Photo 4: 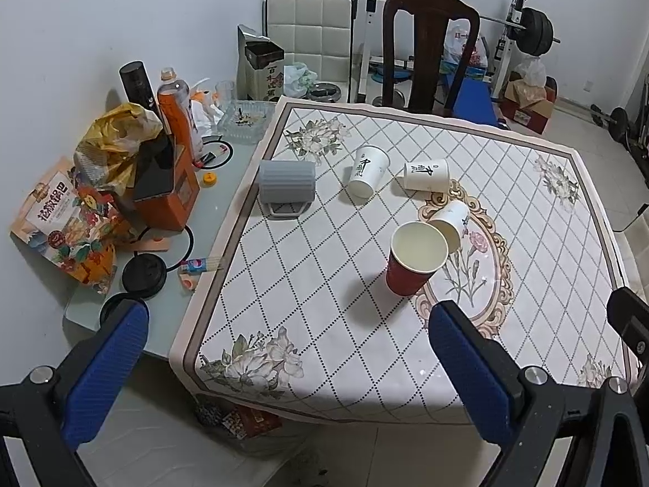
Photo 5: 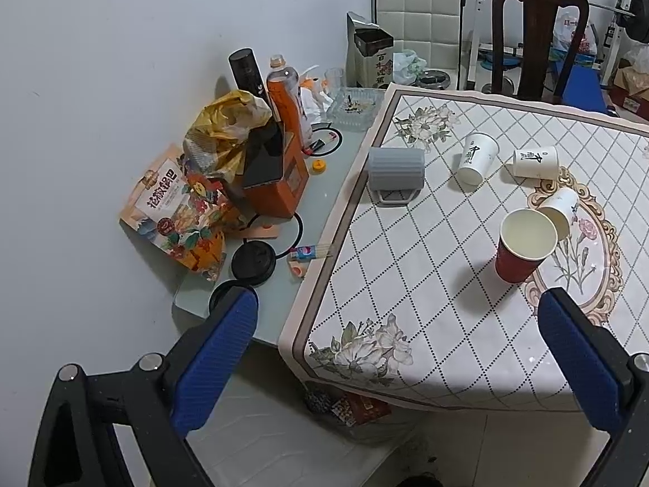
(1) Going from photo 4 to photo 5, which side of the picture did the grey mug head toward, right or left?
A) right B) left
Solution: A)
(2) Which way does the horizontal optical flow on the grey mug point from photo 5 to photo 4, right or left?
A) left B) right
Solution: A)
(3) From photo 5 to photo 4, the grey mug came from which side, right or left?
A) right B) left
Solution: A)
